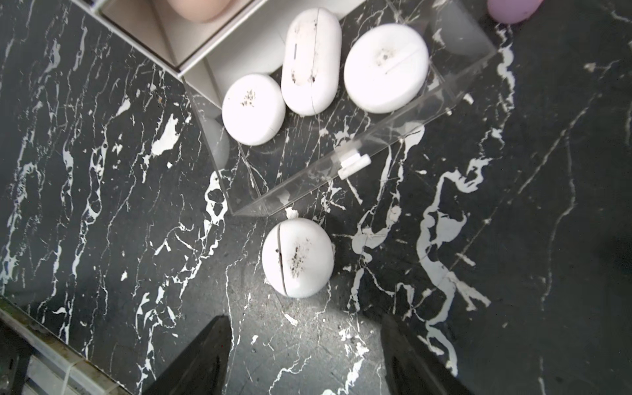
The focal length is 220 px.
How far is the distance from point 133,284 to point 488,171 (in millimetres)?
296

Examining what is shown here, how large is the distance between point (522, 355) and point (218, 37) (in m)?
0.247

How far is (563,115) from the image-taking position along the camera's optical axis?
0.125 meters

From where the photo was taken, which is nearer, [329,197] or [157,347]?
[329,197]

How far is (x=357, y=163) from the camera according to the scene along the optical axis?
0.132 meters

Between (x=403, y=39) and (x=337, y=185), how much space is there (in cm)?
9.1

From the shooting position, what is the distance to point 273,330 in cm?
16.3

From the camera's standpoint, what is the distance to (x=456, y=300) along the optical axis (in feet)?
0.432

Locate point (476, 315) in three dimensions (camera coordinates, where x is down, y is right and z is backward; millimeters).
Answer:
(62, 99, -128)

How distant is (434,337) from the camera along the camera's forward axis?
0.437 ft

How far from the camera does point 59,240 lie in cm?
24.6

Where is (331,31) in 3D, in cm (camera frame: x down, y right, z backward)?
(-10.3, 1.7, -14.5)

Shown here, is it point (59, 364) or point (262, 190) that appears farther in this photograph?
point (59, 364)

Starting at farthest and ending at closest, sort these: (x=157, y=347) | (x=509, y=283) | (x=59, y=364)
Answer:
(x=59, y=364), (x=157, y=347), (x=509, y=283)

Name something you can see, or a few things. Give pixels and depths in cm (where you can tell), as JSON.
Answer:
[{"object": "loose white case", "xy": [297, 261], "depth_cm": 14.1}, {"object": "pale pink case", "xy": [198, 8]}]

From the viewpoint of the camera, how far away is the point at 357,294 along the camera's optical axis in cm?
14.9

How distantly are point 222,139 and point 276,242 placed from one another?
93mm

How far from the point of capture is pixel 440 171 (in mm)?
141
